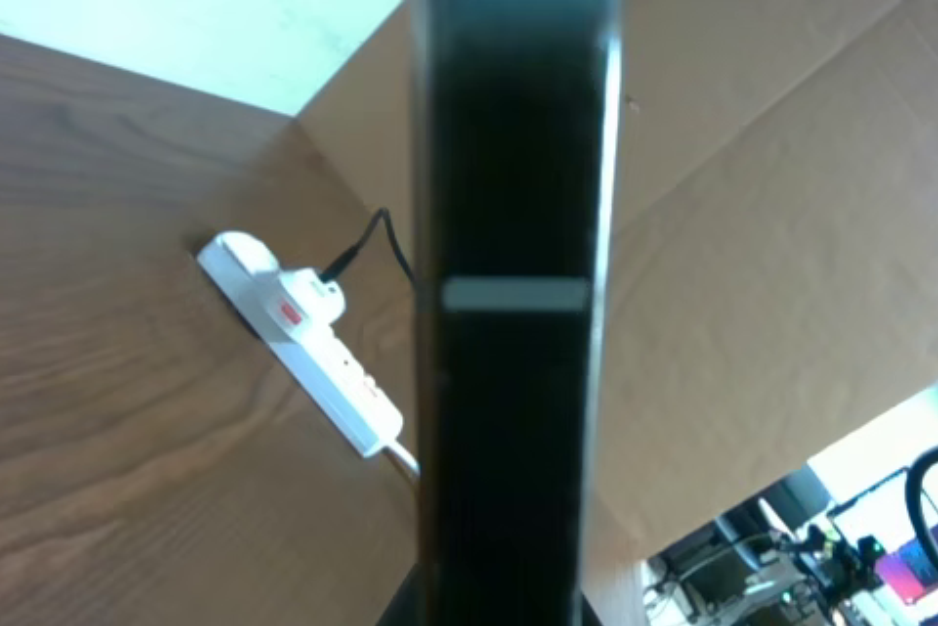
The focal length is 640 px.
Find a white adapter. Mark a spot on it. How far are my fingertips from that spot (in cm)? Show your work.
Where the fingertips would meet: pixel (487, 577), depth ≈ 9.5 cm
White adapter: pixel (290, 306), depth ≈ 46.5 cm
Forward = object depth - fingertip depth = 46.5 - 9.5 = 37.0 cm
Right of the fingertips ≈ -14.8 cm
Down from the fingertips ≈ -6.8 cm
Distance = √(forward² + right² + down²) = √(37.0² + (-14.8)² + (-6.8)²) = 40.4 cm
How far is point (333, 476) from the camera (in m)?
0.46
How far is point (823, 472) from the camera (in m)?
2.68
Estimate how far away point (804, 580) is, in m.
2.02
